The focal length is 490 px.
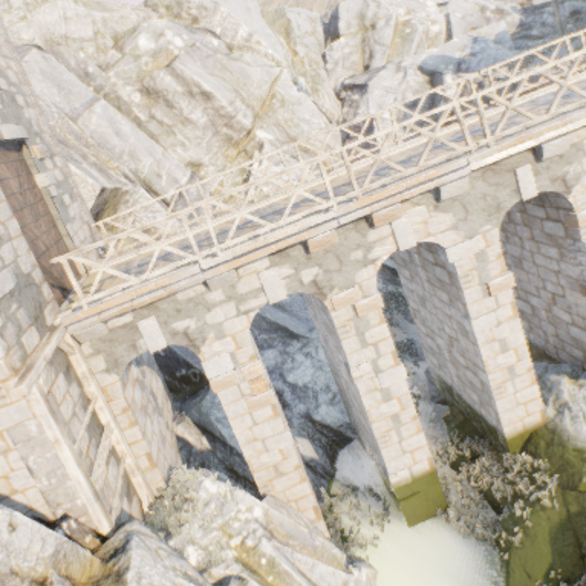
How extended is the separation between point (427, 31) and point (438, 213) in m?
24.9

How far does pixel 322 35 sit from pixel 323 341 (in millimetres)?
25989

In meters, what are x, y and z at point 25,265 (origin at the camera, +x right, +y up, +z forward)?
(-5.34, 0.56, 9.24)

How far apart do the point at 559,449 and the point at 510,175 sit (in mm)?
6472

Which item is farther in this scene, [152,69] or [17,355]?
[152,69]

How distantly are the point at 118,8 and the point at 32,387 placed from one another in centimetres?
2583

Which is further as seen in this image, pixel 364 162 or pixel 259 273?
pixel 364 162

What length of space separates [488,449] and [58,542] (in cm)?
1081

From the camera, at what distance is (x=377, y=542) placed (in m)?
13.3

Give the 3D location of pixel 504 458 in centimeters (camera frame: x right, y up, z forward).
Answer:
(512, -395, 1343)

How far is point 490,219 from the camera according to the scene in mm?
11262

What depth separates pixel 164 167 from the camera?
70.3 feet

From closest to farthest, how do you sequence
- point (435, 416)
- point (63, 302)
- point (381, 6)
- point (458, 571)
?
point (63, 302) → point (458, 571) → point (435, 416) → point (381, 6)

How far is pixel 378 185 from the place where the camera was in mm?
10198

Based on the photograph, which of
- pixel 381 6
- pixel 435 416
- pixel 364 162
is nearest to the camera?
pixel 364 162

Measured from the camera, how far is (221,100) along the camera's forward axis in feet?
79.2

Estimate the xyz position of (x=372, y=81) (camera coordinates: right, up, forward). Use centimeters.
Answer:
(454, 1231, 2758)

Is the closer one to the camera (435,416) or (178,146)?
(435,416)

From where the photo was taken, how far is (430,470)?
13.0 m

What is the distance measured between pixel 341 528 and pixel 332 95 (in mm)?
23359

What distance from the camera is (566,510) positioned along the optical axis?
461 inches

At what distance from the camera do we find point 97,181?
54.8ft

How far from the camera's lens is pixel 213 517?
10677 mm
